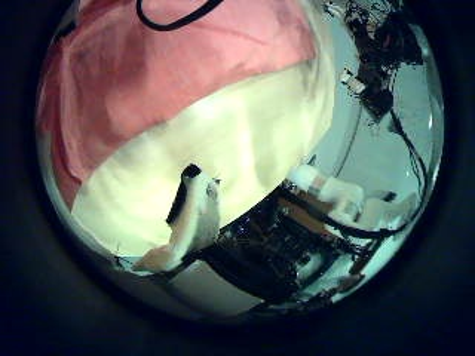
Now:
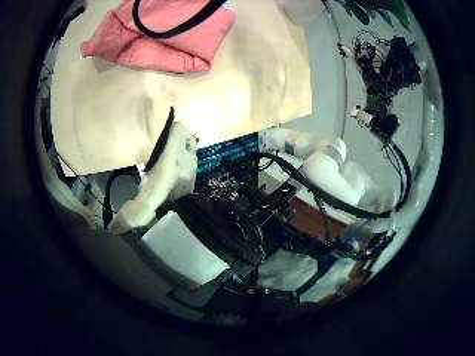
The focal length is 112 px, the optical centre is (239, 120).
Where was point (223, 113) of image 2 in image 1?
[248, 194]
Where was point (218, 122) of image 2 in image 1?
[244, 202]
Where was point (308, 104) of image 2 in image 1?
[329, 118]
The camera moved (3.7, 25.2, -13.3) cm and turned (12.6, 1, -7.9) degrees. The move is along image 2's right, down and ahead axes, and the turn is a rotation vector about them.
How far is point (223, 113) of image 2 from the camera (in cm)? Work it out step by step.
Match in image 1: (248, 194)
Lens distortion: too large to triangulate
Depth by eye ≈ 33.0 cm
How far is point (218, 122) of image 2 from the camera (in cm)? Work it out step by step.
Match in image 1: (244, 202)
Lens distortion: too large to triangulate
Depth by eye ≈ 32.7 cm
